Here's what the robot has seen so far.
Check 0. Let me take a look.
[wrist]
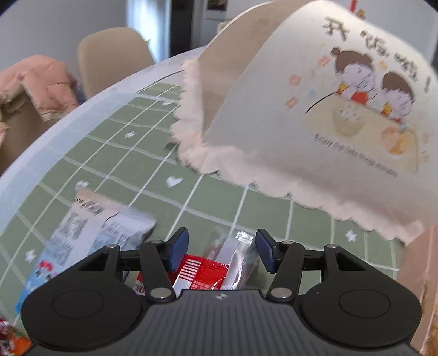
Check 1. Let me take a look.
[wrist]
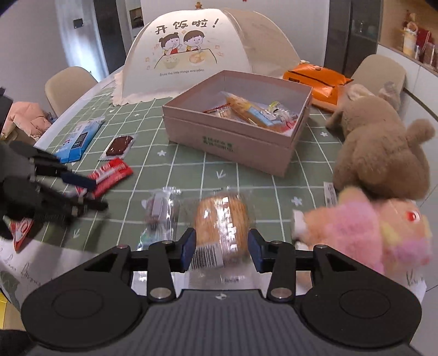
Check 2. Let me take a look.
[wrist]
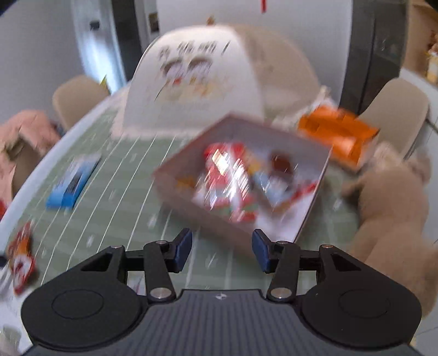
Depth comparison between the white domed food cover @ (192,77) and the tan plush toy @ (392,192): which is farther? the white domed food cover
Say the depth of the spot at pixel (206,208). around 22.2 centimetres
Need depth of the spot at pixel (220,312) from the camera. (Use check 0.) around 4.7 centimetres
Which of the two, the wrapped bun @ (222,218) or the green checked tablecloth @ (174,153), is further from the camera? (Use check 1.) the green checked tablecloth
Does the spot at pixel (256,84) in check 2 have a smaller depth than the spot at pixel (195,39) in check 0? yep
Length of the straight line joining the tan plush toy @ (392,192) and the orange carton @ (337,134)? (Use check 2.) around 17.7 centimetres
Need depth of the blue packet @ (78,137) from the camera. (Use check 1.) around 35.2 centimetres
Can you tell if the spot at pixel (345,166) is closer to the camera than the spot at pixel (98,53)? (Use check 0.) yep
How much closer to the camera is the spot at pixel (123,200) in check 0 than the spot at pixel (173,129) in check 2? 26.2 centimetres
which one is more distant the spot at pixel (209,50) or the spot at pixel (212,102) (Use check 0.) the spot at pixel (209,50)
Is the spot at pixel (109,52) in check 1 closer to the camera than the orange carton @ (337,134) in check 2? nope
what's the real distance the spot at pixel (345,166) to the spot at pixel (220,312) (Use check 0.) around 20.7 centimetres
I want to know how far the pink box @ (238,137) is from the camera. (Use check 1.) around 25.4 centimetres
